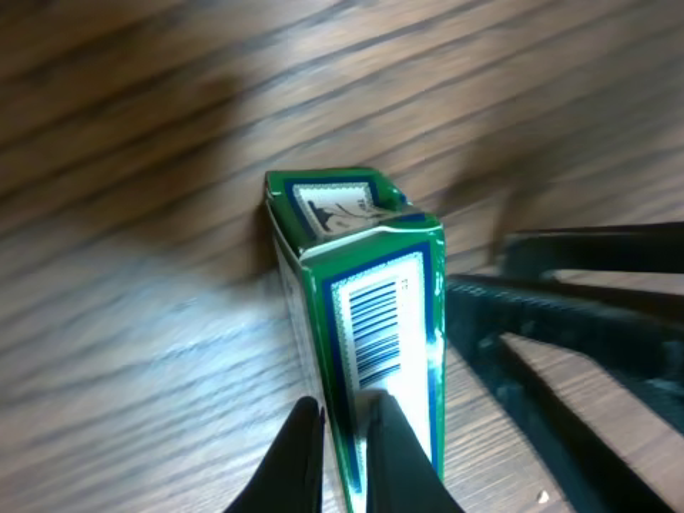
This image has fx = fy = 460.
Question: How far is the spot at pixel (663, 319) from me, looking through this camera in mm? A rough figure will do.
Answer: 69

Question: ok so the spot at pixel (332, 167) and the spot at pixel (468, 405), which one is further away from the camera in this shot
Answer: spot at pixel (468, 405)

Question: How much distance separates the camera from the spot at pixel (47, 69) in mm? A rough figure will do.
Answer: 73

Question: Less than 40 millimetres between the lens and the spot at pixel (415, 80)?
Answer: no

Question: Depth reading at the spot at pixel (527, 422) in mm? A rough figure will do.
Answer: 94

